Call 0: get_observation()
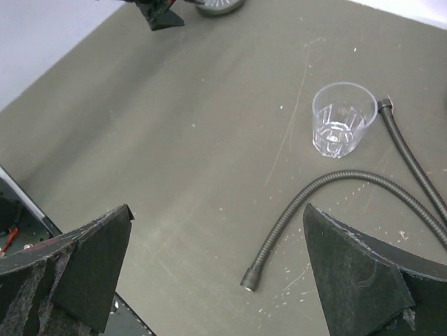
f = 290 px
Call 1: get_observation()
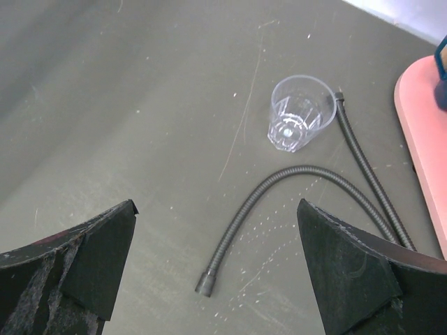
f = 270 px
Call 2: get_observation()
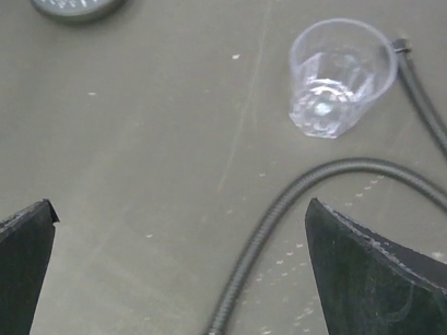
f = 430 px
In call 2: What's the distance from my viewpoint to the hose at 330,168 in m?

0.411

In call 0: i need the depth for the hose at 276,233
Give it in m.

0.411

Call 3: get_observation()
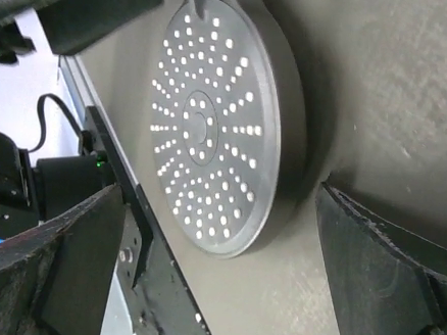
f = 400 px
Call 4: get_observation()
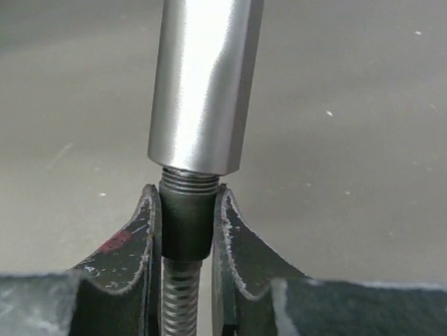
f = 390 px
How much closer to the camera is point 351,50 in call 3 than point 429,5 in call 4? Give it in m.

0.199

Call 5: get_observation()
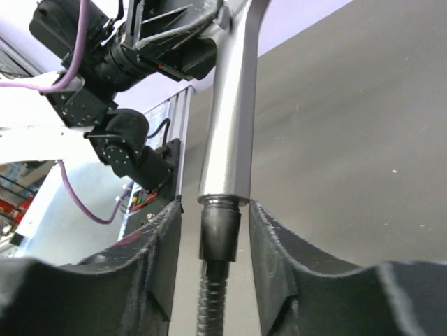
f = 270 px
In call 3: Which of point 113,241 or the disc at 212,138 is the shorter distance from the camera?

point 113,241

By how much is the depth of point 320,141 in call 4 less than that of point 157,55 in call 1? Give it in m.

0.178

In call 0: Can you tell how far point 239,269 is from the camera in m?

0.408

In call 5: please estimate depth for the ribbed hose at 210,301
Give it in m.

0.129

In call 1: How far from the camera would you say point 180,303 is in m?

0.354

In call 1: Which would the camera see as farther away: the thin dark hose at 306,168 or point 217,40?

point 217,40

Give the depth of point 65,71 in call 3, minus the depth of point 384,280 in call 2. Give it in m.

0.487

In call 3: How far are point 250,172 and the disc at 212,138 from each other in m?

0.029

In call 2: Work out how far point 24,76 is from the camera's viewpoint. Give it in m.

0.464

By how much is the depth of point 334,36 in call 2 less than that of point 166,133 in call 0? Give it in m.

0.154

